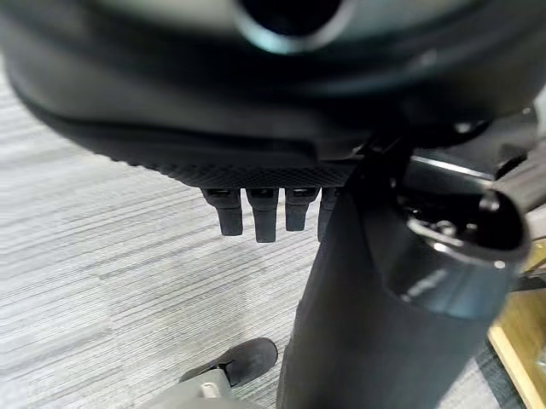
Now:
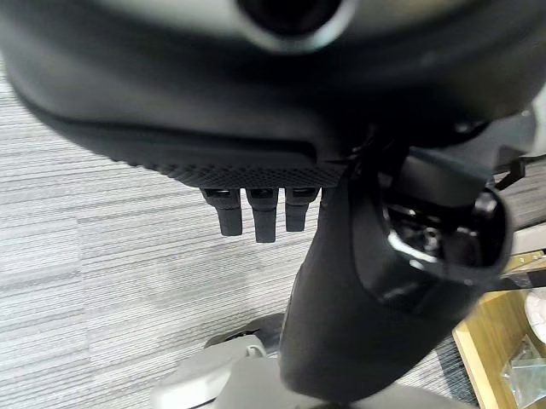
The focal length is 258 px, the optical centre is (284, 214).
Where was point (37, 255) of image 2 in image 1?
[67, 319]
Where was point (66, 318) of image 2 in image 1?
[106, 377]
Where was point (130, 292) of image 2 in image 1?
[164, 341]
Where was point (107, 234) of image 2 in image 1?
[131, 286]
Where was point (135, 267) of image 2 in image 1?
[164, 315]
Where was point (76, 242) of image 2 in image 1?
[102, 299]
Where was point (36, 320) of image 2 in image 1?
[76, 385]
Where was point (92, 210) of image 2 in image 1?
[112, 263]
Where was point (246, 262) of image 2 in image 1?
[273, 290]
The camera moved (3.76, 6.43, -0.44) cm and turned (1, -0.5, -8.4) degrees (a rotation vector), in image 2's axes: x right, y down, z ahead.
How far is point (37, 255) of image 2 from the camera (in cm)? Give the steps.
Match in image 1: (67, 319)
Lens distortion: small
With the camera's turn undone = (67, 319) rotated by (-1, 0.5, 8.4) degrees = (56, 291)
Parallax in y = 291 - 255 = 36 px
Pixels from centre = 291 - 214 = 77 px
Depth = (focal length * move down - pixels from centre * move ahead) / parallax = (258 * 6.43 - 77 * (-0.44)) / 36 = (1658.94 - (-33.88)) / 36 = 1692.82 / 36 = 47.0 cm
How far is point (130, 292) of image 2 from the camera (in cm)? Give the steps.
Match in image 1: (164, 341)
Lens distortion: small
With the camera's turn undone = (164, 341) rotated by (-1, 0.5, 8.4) degrees = (148, 327)
Parallax in y = 327 - 292 = 35 px
Pixels from centre = 327 - 214 = 113 px
Depth = (focal length * move down - pixels from centre * move ahead) / parallax = (258 * 6.43 - 113 * (-0.44)) / 35 = (1658.94 - (-49.72)) / 35 = 1708.66 / 35 = 48.8 cm
